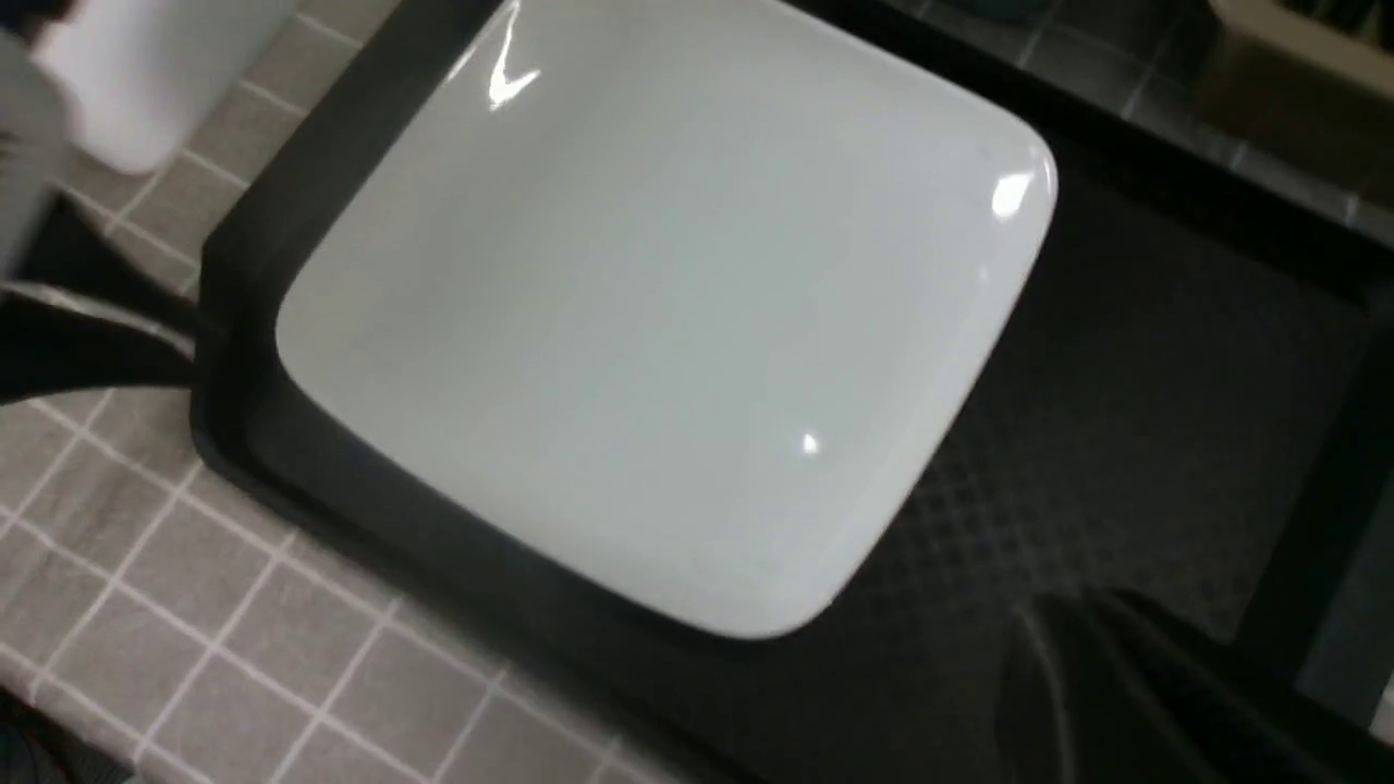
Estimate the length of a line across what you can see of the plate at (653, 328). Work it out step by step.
True size: about 24.3 cm
Edge pixels: (412, 120), (944, 433)
Apparent size = sqrt((944 - 412)^2 + (433 - 120)^2) = 617 px
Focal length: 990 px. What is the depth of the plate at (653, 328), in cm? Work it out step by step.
Depth = focal length * true size / apparent size = 990 * 24.3 / 617 = 39.0 cm
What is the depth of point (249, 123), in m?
0.421
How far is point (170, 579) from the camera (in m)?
0.368
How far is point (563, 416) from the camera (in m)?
0.380
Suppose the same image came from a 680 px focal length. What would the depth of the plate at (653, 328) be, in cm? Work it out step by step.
Depth = focal length * true size / apparent size = 680 * 24.3 / 617 = 26.8 cm
